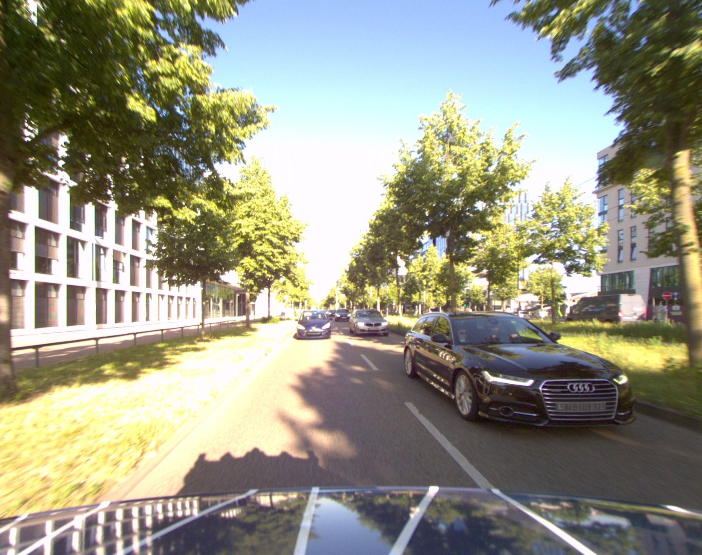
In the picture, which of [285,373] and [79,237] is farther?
[79,237]

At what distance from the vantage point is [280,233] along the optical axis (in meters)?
24.4

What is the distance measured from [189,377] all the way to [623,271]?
61.5 m

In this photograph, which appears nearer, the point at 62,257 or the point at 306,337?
the point at 306,337

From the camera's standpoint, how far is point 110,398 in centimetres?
577

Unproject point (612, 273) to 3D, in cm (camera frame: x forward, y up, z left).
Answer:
(5466, 16, -3692)

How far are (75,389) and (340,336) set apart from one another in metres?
14.4

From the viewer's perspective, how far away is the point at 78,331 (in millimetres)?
23011

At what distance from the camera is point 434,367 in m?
6.16

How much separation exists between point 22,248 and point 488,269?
37405 millimetres

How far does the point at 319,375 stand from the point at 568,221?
963 inches

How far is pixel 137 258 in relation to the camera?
32.2m

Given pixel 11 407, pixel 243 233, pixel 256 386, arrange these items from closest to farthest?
pixel 11 407
pixel 256 386
pixel 243 233

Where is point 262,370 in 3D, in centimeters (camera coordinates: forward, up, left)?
(913, -254, 246)

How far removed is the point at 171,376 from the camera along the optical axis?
783cm

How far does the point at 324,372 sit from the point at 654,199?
705 inches

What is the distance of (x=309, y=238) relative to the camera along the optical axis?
27125 millimetres

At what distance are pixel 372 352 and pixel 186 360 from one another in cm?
628

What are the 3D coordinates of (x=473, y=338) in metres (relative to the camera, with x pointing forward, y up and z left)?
(7.48, -1.30, -2.48)

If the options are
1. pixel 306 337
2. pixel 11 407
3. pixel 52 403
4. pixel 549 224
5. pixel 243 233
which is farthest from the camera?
pixel 549 224

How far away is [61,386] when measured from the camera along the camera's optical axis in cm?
652

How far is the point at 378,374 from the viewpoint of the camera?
8.54m

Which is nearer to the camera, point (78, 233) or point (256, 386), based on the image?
point (256, 386)
